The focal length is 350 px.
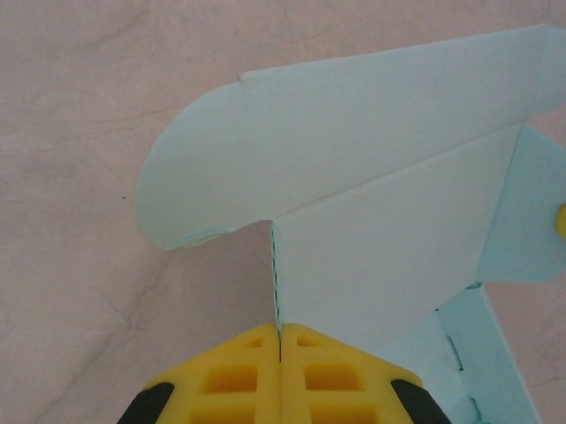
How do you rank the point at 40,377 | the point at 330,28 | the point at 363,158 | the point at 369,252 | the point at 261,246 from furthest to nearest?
1. the point at 330,28
2. the point at 261,246
3. the point at 40,377
4. the point at 369,252
5. the point at 363,158

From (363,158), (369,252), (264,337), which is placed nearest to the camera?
(264,337)

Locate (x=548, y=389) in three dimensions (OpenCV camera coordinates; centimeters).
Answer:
(21.7, 14.2, 27.5)

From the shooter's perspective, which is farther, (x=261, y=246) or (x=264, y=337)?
(x=261, y=246)

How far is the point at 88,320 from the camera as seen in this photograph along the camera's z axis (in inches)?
6.76

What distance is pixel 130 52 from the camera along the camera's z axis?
207 mm

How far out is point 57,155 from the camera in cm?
18.2

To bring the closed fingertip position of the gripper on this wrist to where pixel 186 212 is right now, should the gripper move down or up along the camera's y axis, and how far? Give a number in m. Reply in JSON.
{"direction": "up", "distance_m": 0.035}

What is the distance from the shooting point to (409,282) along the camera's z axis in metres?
0.15

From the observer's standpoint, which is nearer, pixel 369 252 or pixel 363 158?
pixel 363 158

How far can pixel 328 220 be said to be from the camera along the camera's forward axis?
0.11 meters

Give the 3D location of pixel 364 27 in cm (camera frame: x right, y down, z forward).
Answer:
(7.1, -15.2, 28.2)

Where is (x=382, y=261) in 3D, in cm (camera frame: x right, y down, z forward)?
(4.0, 1.8, 13.3)

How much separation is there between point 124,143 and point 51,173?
1.56 inches

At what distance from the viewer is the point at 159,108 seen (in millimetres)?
207

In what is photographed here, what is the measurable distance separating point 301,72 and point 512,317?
11.53 inches

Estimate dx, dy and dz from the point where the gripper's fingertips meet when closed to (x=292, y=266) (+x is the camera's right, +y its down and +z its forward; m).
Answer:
(0.004, -0.019, 0.016)

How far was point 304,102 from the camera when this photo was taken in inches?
3.37

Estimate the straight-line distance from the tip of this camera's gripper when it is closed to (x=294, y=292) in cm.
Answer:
2.4

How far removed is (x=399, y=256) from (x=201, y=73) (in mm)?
167

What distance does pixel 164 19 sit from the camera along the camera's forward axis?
219 millimetres

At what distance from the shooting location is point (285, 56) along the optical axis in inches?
9.74

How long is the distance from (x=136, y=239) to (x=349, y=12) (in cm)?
24.1

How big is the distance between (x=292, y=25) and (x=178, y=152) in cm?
21.9

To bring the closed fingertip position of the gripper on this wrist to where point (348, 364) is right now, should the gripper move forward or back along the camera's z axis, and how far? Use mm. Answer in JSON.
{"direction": "back", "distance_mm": 23}

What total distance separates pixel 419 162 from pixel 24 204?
18.4 cm
